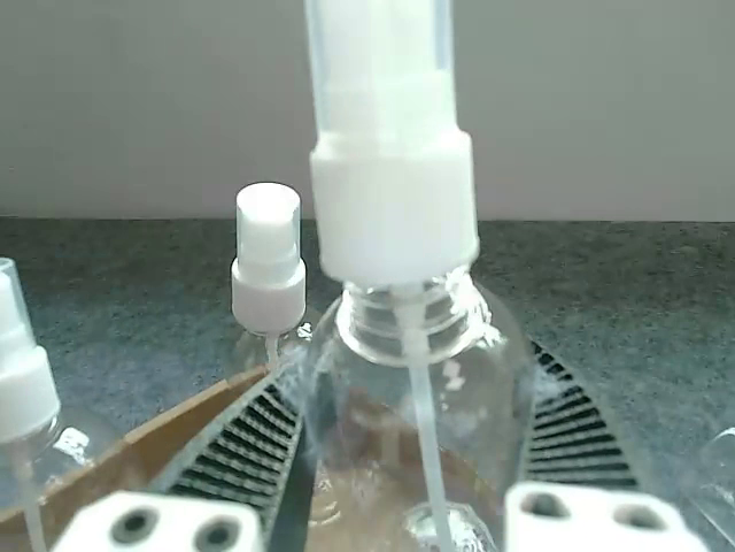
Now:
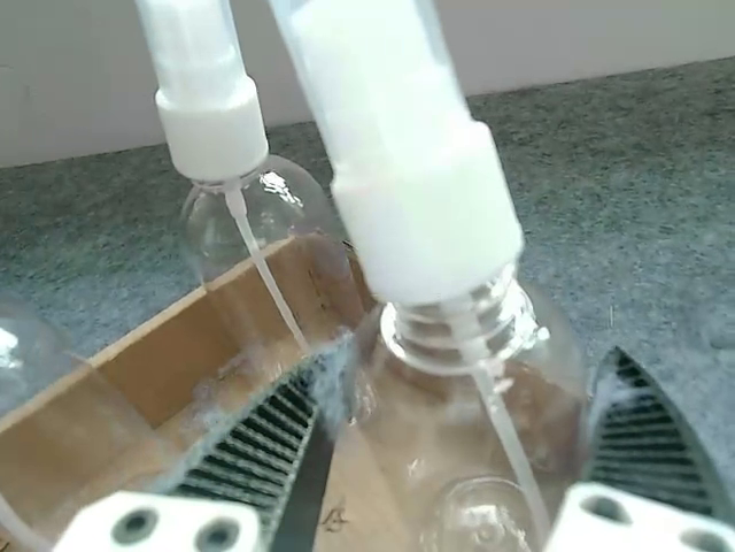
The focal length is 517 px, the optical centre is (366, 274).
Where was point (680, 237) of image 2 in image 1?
[616, 383]
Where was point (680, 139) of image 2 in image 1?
[624, 292]
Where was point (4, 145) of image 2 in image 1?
[23, 199]
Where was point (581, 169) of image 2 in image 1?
[542, 307]
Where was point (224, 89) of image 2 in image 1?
[287, 273]
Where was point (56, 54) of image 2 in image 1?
[94, 132]
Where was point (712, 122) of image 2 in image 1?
[651, 281]
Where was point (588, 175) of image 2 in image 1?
[547, 313]
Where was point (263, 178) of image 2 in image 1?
[300, 328]
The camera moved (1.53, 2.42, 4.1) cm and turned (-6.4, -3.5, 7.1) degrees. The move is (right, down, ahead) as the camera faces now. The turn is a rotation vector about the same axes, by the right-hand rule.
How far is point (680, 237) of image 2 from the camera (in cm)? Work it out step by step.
Match in image 1: (616, 383)
Lens distortion: small
Without the rotation = (616, 383) rotated by (6.4, 3.5, -7.1) degrees = (661, 292)
Parallax in y = 292 − 237 = 55 px
Pixels from centre = 292 − 274 = 18 px
Depth = (focal length × move down − pixels from centre × move ahead) ÷ parallax = (517 × 2.42 − 18 × 4.1) ÷ 55 = (1251.14 − 73.8) ÷ 55 = 1177.34 ÷ 55 = 21.4 cm
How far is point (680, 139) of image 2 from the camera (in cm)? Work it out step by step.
Match in image 1: (624, 292)
Lens distortion: small
Without the rotation = (624, 292) rotated by (6.4, 3.5, -7.1) degrees = (663, 199)
Parallax in y = 199 − 139 = 60 px
Pixels from centre = 199 − 274 = -75 px
Depth = (focal length × move down − pixels from centre × move ahead) ÷ parallax = (517 × 2.42 − (-75) × 4.1) ÷ 60 = (1251.14 − (-307.5)) ÷ 60 = 1558.64 ÷ 60 = 26.0 cm
